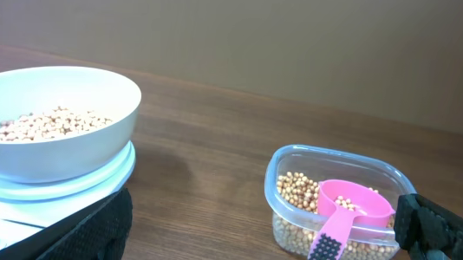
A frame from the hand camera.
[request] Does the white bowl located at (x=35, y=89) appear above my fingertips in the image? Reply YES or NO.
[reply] YES
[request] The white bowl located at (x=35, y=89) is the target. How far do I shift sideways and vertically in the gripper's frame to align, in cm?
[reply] left: 28.5 centimetres, down: 5.4 centimetres
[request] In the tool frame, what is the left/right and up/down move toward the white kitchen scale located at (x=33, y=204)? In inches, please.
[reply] left: 8.7 inches, down: 4.9 inches
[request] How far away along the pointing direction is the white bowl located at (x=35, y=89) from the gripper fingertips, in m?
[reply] 0.240 metres
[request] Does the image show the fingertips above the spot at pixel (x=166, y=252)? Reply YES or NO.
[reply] YES
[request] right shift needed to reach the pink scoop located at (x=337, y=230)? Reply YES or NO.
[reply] YES
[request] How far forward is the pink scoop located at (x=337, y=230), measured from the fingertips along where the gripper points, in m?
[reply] 0.090 metres
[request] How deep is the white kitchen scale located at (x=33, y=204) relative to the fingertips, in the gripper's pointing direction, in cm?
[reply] 12.5 centimetres
